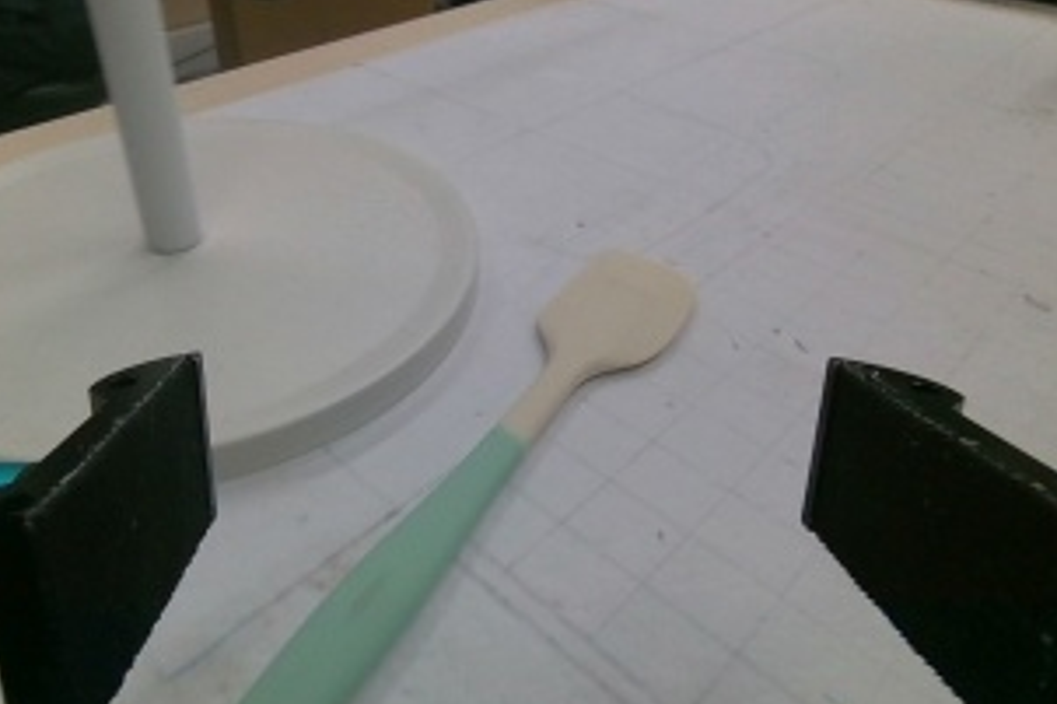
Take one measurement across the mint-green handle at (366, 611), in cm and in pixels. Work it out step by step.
True span ≈ 1.6 cm
Endpoints: (336, 587), (396, 635)
Span in pixels = sqrt((396 - 336)^2 + (635 - 587)^2) = 77 px
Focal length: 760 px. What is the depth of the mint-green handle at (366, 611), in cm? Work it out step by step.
Distance = focal length * true span / span in pixels = 760 * 1.6 / 77 = 15.8 cm
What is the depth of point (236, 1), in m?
1.58
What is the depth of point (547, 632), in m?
0.16
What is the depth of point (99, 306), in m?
0.24
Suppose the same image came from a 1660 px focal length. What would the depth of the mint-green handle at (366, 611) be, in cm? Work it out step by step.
Distance = focal length * true span / span in pixels = 1660 * 1.6 / 77 = 34.5 cm
